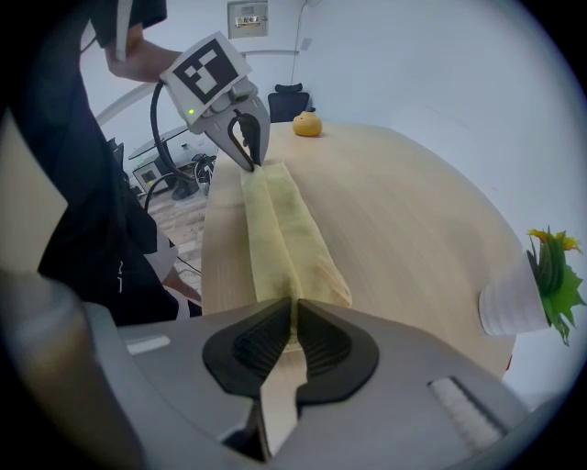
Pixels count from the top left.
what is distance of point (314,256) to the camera 5.8 in or so.
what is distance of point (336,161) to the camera 11.4 in or so.
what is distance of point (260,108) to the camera 6.4 in or so.
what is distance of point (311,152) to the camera 12.4 in or so.
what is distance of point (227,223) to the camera 6.8 in or so.
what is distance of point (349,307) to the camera 4.9 in or so.
